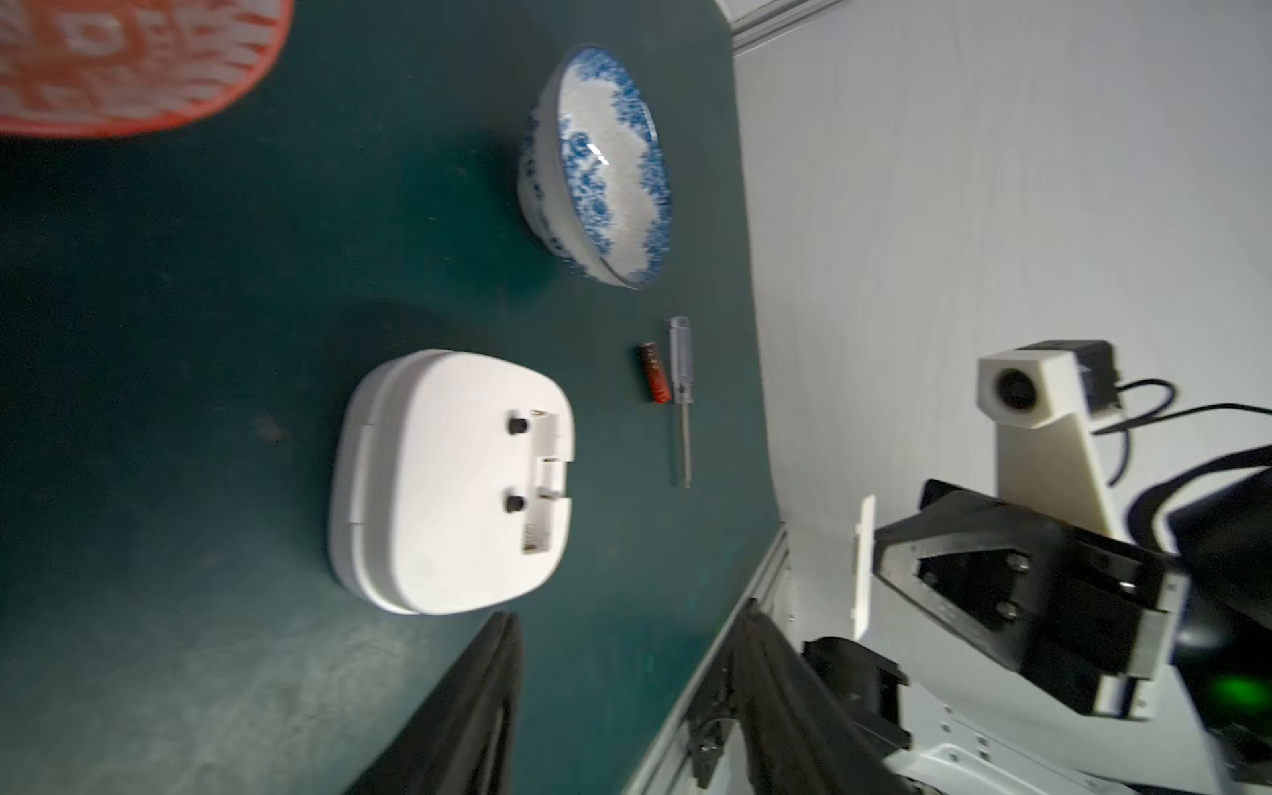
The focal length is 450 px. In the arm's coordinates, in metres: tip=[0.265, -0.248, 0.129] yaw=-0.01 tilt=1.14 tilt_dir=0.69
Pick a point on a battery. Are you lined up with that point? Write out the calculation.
Battery: at (653, 373)
Spot straight below the gripper: (403, 586)
Error right in the image: about 0.217 m
Error up in the image: about 0.099 m
Image right, in the arm's axes = (cos(yaw), sin(yaw)) = (cos(-0.01), sin(-0.01)) = (1.000, -0.010)
Image up, in the arm's axes = (-sin(yaw), cos(yaw)) = (0.010, 1.000)
Move = error right * image right + error up * image up = 0.217 * (1.000, -0.010) + 0.099 * (0.010, 1.000) = (0.218, 0.097) m
New position = tip + move = (0.265, -0.248) + (0.218, 0.097) = (0.483, -0.151) m
Distance to move = sqrt(0.218^2 + 0.097^2) = 0.239 m
Lined up (within 0.02 m)? 0.239 >= 0.02, so no
